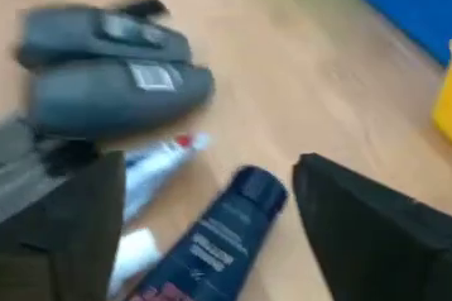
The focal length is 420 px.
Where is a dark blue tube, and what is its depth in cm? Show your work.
Pixel: (203, 239)
Opposite edges: (179, 240), (239, 293)
Size in pixels = √((239 - 179)² + (293 - 240)²) = 80 px
Actual size ≈ 3.3 cm
Distance = focal length · actual size / size in pixels = 420 · 3.3 / 80 = 17.3 cm
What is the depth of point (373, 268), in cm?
7.3
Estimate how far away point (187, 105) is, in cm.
25.0
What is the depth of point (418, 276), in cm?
6.2
